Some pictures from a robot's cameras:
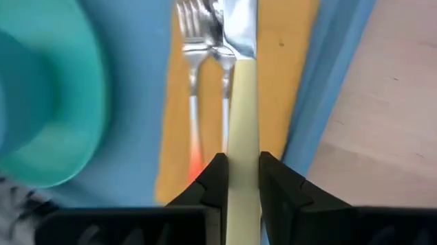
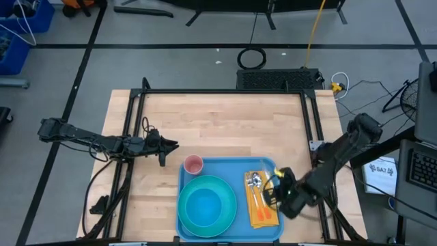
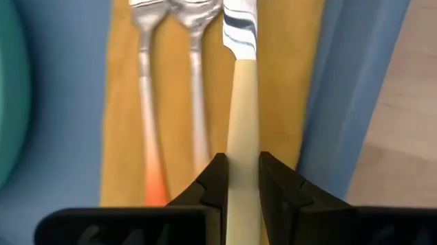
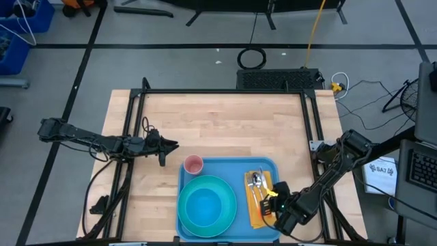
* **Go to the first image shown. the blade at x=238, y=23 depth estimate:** 18.0 cm
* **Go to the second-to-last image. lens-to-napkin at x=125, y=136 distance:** 14.1 cm
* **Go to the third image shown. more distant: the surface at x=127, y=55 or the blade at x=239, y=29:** the surface at x=127, y=55
